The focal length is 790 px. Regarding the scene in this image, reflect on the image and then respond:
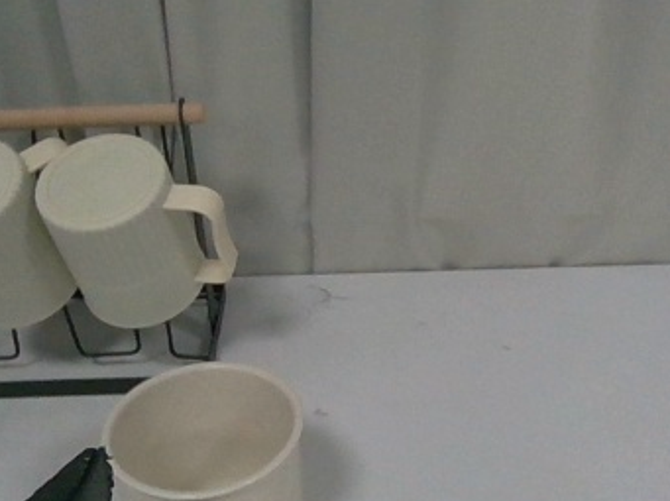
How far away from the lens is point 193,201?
444 mm

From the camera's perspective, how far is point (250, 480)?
33.2cm

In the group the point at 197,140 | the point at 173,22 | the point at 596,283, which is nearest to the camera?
the point at 173,22

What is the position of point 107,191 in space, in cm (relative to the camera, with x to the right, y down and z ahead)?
(-12.7, -3.3, 43.6)

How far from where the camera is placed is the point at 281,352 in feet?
1.856

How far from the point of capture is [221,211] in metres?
0.454

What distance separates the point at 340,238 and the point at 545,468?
10.05 inches

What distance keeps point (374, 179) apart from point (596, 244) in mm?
200

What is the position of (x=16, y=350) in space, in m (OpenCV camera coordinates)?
(-0.228, 0.072, 0.555)

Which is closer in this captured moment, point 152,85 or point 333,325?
point 152,85

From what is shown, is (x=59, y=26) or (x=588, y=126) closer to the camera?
(x=59, y=26)

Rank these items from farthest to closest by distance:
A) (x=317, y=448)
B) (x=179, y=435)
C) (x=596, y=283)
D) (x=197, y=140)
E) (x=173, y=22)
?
1. (x=596, y=283)
2. (x=197, y=140)
3. (x=173, y=22)
4. (x=317, y=448)
5. (x=179, y=435)

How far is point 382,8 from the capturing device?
0.513 meters

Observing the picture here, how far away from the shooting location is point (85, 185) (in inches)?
17.29

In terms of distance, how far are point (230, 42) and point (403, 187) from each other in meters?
0.170

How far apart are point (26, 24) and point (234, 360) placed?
0.269 meters

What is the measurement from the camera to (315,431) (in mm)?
490

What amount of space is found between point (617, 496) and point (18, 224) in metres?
0.371

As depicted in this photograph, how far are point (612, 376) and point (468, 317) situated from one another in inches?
4.61

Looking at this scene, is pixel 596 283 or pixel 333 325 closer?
pixel 333 325

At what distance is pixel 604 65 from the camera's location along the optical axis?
547 mm

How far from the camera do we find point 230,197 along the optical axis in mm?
606

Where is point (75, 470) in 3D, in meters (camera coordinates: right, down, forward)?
(-0.030, 0.026, 0.091)
